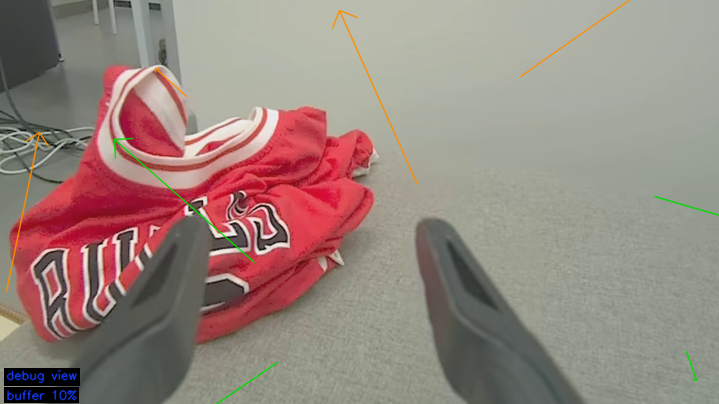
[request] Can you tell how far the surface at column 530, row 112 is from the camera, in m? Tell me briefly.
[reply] Roughly 0.78 m from the viewpoint.
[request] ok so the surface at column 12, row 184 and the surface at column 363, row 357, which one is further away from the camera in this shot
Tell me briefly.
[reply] Probably the surface at column 12, row 184.
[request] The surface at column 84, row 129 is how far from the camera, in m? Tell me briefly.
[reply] The surface at column 84, row 129 sits about 1.45 m away.
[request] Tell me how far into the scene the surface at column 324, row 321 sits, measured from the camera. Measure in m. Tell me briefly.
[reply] The surface at column 324, row 321 sits about 0.30 m away.
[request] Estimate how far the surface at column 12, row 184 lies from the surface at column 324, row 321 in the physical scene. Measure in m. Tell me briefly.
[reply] approx 1.21 m
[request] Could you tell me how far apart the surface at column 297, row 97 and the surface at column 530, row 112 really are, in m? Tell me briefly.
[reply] Straight line: 0.37 m.
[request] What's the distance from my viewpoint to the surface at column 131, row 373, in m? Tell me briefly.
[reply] That's 0.07 m.
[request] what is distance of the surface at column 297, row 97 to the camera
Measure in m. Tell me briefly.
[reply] Looks like 0.89 m.
